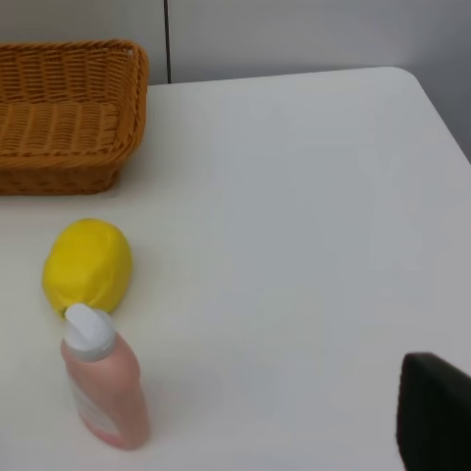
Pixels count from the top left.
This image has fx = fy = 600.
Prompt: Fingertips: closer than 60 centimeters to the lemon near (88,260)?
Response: Yes.

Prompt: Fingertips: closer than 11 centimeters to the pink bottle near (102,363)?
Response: No.

